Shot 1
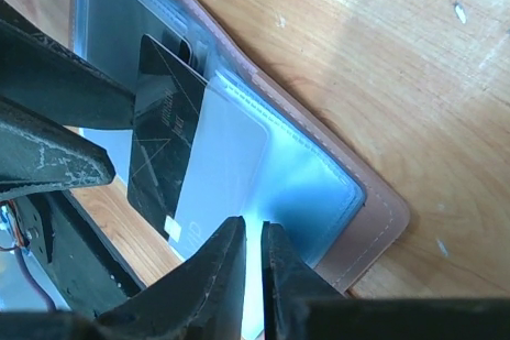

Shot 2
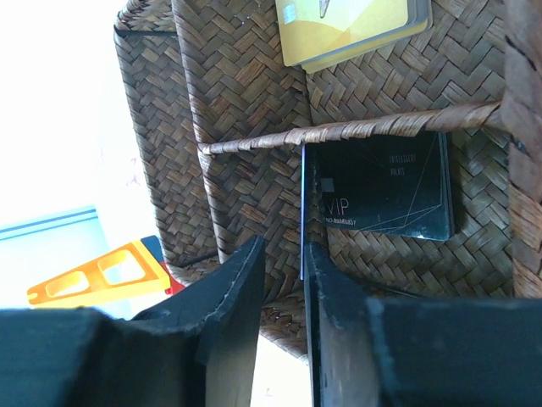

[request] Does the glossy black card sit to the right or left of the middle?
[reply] right
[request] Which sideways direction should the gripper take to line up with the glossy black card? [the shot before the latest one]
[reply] left
